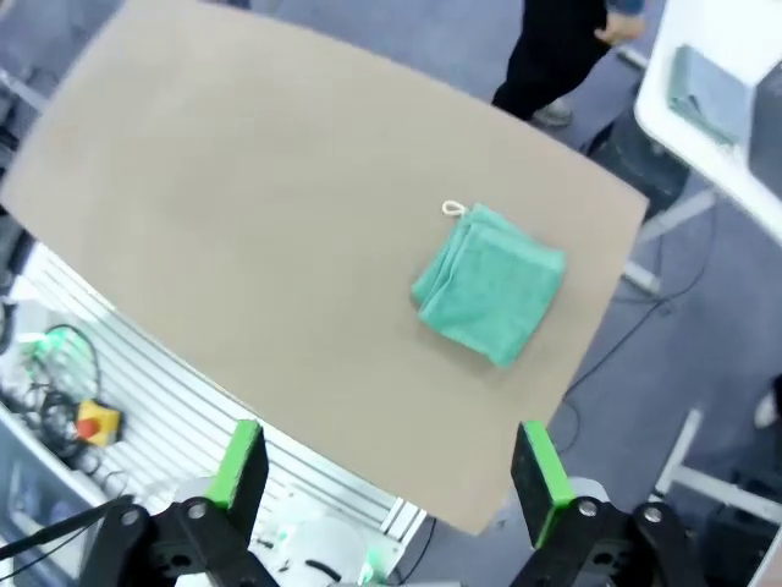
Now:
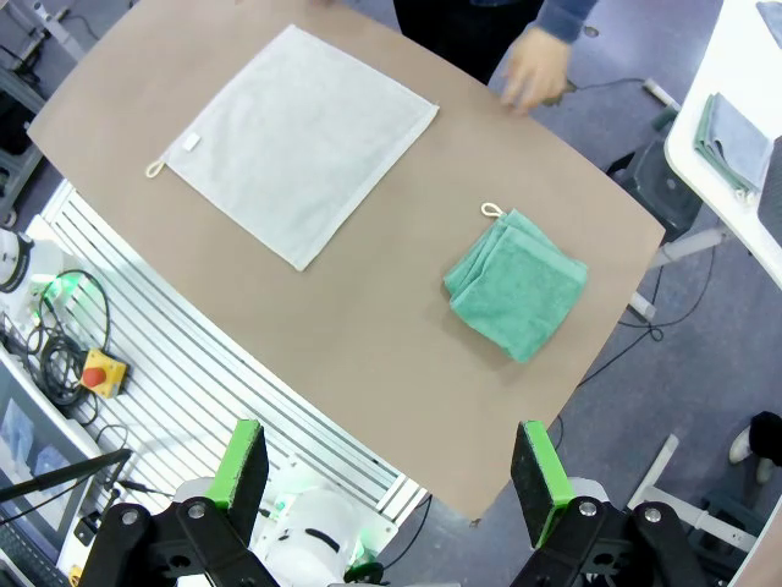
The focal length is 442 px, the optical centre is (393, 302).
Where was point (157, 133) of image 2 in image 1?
[114, 181]
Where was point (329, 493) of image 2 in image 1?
[330, 519]
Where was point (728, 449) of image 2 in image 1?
[753, 415]
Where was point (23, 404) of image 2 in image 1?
[27, 459]
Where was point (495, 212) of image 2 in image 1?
[457, 209]
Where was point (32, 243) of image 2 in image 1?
[15, 305]
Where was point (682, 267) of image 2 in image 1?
[682, 233]
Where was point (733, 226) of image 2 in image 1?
[721, 183]
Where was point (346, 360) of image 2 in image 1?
[322, 385]
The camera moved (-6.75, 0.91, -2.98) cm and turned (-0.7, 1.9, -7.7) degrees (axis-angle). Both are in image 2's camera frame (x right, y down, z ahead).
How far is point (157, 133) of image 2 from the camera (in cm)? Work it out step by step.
Same point in image 1: (114, 181)
Lens distortion: too large to triangulate
Depth ~ 68.4 cm
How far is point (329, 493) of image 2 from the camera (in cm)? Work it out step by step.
Same point in image 1: (330, 519)
Lens distortion: too large to triangulate
Depth ~ 72.5 cm
